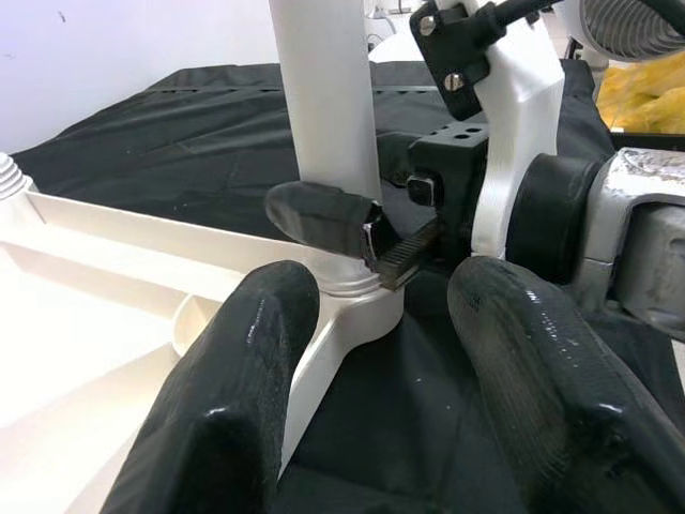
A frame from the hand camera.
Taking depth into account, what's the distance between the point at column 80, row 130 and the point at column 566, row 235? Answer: 680 mm
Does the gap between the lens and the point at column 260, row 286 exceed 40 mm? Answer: Yes
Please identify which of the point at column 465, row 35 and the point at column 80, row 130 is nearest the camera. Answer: The point at column 465, row 35
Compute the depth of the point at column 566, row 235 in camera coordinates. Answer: 142 mm
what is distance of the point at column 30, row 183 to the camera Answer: 350 mm
